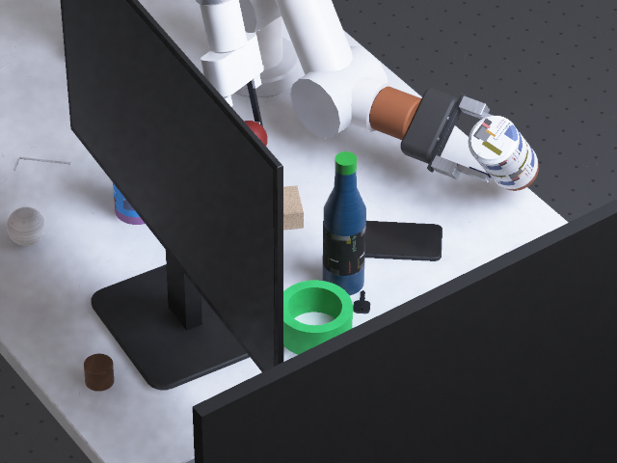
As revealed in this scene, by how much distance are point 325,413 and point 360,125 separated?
28.80 inches

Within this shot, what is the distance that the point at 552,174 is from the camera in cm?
476.9

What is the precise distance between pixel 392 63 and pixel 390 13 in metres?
0.181

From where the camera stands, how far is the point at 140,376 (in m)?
3.145

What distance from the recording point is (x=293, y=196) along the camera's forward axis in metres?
3.378

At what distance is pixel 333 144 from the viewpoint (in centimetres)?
351.7

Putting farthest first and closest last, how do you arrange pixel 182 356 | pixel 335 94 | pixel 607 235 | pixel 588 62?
pixel 588 62
pixel 335 94
pixel 182 356
pixel 607 235

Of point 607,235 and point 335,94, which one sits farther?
point 335,94

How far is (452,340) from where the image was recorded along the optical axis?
2852mm

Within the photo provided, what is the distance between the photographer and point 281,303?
282.7cm

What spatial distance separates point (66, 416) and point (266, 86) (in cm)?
73.4

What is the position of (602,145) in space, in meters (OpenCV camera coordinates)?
(0.620, -0.182, 4.840)

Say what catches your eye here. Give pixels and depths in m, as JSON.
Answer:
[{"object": "jar", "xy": [503, 152], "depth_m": 3.244}]

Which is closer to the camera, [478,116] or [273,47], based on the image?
[478,116]

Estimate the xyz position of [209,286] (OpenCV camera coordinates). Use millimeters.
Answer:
(-130, 73, 3021)

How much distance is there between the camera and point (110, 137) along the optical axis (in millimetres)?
3174

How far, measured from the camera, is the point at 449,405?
293.2 centimetres

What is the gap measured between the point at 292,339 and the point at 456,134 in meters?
0.539
